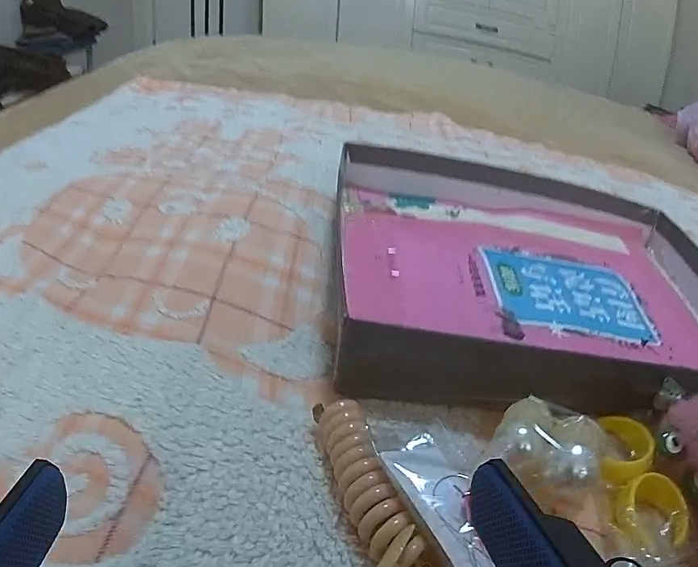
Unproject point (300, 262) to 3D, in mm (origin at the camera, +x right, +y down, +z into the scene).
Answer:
(-28, -13, 291)

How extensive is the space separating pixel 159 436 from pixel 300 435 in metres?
0.053

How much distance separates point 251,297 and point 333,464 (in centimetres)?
11.6

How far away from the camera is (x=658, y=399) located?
0.198 m

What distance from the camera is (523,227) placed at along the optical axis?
384 millimetres

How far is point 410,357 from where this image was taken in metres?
0.198

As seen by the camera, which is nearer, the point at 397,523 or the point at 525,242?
the point at 397,523

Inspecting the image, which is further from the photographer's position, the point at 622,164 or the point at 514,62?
the point at 514,62

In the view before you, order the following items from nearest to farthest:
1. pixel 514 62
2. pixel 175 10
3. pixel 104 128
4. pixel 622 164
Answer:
pixel 104 128 → pixel 622 164 → pixel 514 62 → pixel 175 10

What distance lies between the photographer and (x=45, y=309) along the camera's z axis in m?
0.218

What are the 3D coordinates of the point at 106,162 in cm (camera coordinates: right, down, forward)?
(-20.6, -11.0, 38.7)

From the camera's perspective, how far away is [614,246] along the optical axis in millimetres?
393

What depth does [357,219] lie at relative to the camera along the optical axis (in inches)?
13.70

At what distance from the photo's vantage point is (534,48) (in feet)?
7.921

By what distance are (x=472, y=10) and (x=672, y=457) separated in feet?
8.906

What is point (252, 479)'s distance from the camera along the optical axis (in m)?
0.159

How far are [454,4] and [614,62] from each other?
99.3 centimetres

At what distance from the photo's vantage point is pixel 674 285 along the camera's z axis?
1.189 feet

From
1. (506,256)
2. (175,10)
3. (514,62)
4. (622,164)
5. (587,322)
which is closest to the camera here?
(587,322)

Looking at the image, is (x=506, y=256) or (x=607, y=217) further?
(x=607, y=217)

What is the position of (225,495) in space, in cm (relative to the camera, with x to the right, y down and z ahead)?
(-4.0, 7.1, 15.2)

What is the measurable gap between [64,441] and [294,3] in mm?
2706

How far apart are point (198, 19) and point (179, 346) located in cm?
329.0
